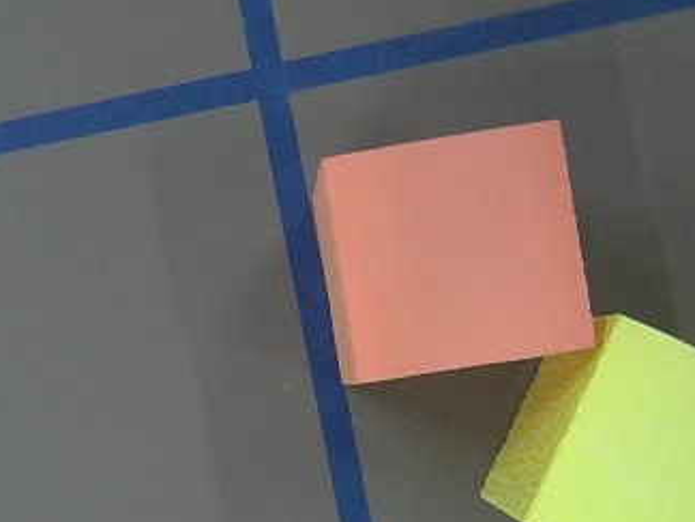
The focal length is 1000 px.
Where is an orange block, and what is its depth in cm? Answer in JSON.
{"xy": [449, 235], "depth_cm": 25.0}
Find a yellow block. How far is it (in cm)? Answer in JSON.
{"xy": [657, 458], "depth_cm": 25.3}
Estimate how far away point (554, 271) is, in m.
0.249
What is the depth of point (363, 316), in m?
0.254
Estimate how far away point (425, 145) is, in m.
0.250
